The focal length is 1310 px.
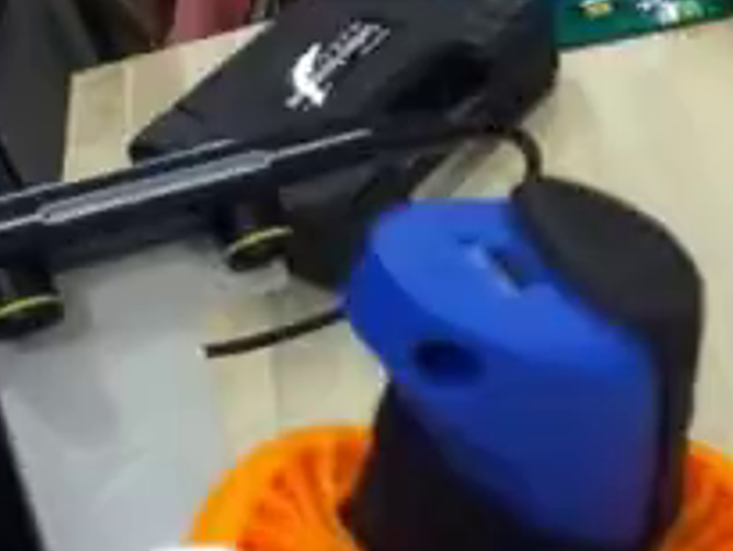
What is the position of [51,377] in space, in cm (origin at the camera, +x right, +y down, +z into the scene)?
(-8.5, 2.8, 36.5)

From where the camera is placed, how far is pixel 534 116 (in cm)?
84.4

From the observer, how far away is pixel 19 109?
76.90 inches

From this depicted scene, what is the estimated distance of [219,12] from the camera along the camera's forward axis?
123.8 centimetres

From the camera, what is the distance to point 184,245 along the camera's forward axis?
1.220 feet

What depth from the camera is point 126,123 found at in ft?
3.13

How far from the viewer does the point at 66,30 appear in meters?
2.31

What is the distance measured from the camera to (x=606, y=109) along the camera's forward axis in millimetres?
832

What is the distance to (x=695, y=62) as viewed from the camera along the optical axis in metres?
0.85

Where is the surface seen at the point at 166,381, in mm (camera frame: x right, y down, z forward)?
(-56, 30, 373)

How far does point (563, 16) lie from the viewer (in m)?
0.92
